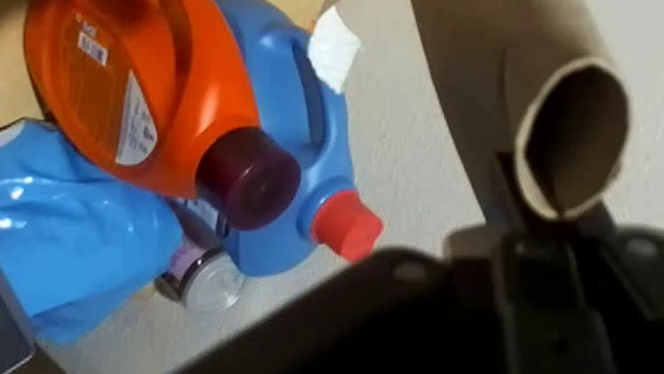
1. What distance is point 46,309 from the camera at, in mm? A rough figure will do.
approx. 807 millimeters
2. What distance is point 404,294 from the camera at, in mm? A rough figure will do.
approx. 115 millimeters
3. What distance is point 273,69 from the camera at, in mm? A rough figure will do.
approx. 807 millimeters
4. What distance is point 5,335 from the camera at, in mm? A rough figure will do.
approx. 490 millimeters
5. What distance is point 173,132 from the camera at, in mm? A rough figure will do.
approx. 688 millimeters
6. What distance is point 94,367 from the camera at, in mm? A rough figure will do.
approx. 1180 millimeters
